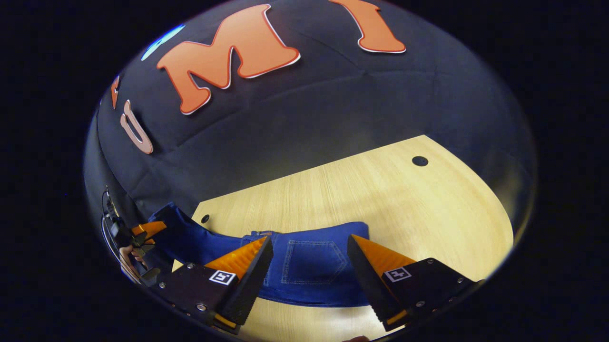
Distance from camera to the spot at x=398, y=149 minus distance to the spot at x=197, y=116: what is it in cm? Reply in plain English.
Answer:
Looks like 14.0 cm.
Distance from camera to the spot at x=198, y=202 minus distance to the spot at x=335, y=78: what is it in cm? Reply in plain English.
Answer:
Looks like 29.7 cm.
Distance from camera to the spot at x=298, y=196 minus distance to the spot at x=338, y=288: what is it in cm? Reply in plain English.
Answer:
Looks like 26.1 cm.
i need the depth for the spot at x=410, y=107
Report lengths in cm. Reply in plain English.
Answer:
Maybe 36.2 cm.
